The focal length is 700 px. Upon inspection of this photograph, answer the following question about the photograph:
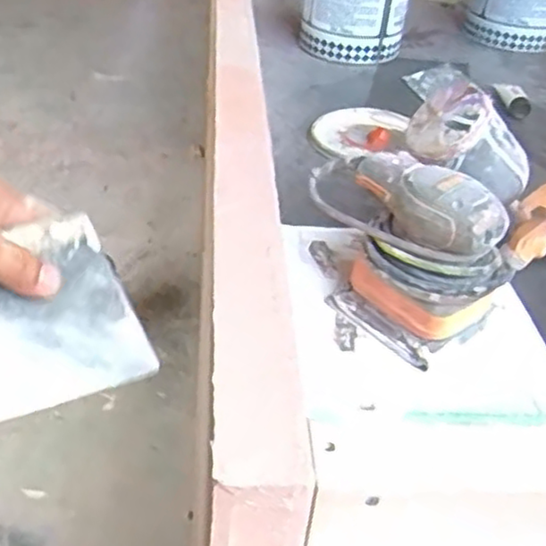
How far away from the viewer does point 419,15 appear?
1229 millimetres

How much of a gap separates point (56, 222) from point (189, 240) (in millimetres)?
1489

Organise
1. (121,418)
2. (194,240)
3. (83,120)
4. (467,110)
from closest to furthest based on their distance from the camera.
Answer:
(467,110) < (121,418) < (194,240) < (83,120)

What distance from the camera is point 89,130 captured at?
222.8cm

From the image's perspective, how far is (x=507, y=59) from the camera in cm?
109.2

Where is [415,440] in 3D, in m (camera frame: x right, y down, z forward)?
(0.075, 0.088, 0.383)

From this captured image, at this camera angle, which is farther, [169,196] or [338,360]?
[169,196]

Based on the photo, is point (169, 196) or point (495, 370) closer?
point (495, 370)

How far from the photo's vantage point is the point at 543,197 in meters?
0.599

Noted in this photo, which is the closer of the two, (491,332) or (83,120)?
(491,332)

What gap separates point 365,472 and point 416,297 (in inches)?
7.95

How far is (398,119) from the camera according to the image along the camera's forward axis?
876mm

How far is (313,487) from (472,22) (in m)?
0.998

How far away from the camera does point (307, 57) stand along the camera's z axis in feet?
3.362

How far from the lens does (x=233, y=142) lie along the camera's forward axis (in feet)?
2.046

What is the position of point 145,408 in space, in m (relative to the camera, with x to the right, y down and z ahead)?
(-0.276, 0.291, 1.511)

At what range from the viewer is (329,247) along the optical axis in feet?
2.147

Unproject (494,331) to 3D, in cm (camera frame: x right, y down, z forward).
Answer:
(18.4, 4.7, 59.9)

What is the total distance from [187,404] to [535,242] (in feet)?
3.305

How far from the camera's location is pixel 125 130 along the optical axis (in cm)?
224.0

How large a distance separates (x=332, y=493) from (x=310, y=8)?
869 millimetres

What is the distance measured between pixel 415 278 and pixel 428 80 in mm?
540

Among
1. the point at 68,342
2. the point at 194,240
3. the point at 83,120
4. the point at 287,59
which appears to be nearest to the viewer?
the point at 68,342
